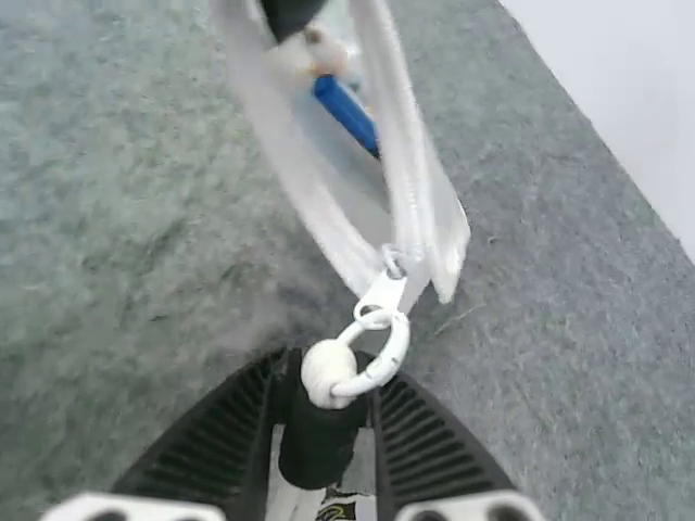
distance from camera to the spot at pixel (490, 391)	280 millimeters
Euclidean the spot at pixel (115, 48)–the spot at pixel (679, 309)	418 millimeters
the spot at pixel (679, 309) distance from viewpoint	365 millimeters
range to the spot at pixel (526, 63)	418 millimeters
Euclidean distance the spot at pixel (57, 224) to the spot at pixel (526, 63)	372 millimeters
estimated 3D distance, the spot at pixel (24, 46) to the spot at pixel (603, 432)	396 millimeters
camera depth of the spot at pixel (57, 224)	234 millimeters
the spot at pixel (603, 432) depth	298 millimeters
